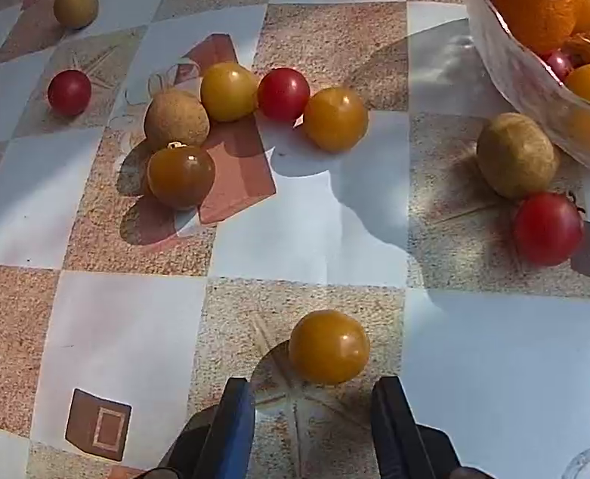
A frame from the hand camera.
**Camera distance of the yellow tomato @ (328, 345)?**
11.8 cm, roughly.

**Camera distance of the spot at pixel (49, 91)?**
18.4 cm, roughly.

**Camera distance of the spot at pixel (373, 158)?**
15.5 cm, roughly.

